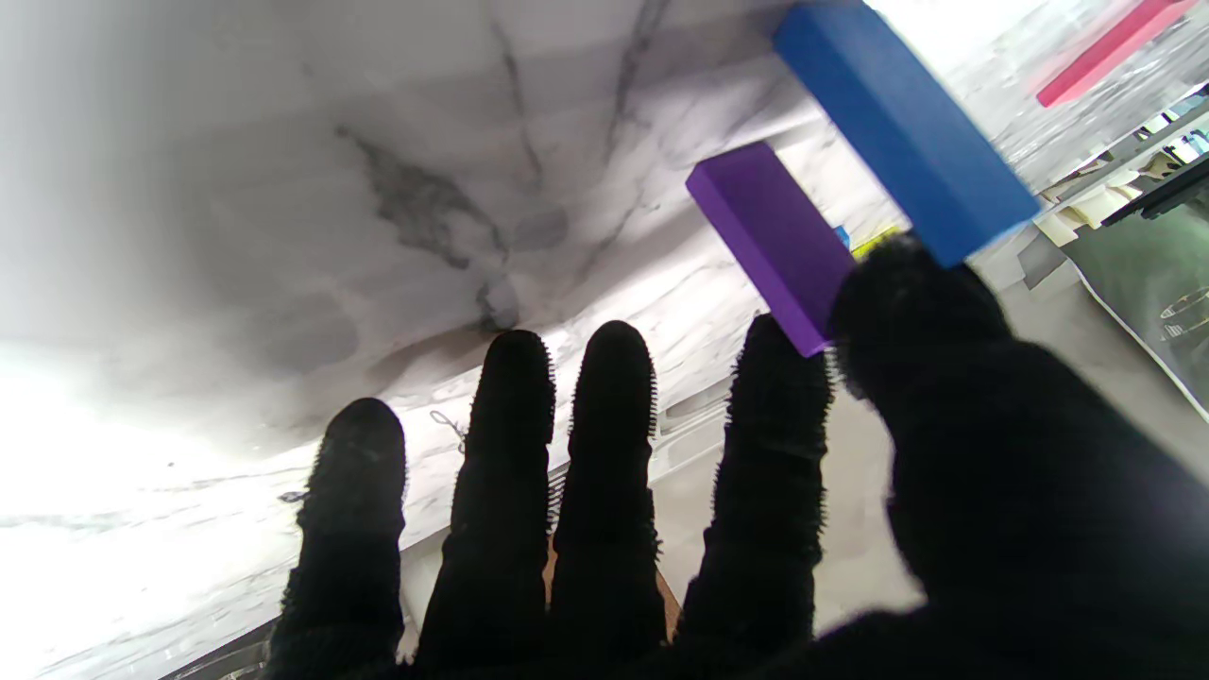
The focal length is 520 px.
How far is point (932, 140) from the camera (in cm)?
7.1
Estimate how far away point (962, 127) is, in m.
0.07
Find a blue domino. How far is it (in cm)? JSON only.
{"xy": [902, 127], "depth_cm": 7.0}
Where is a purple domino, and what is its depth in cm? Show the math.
Location: (771, 241)
Opposite edges: (743, 268), (821, 215)
Apparent size = √((821 - 743)² + (268 - 215)²) = 94 px
Physical size ≈ 1.9 cm
Distance = focal length · physical size / apparent size = 520 · 1.9 / 94 = 10.5 cm
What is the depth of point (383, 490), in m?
0.10
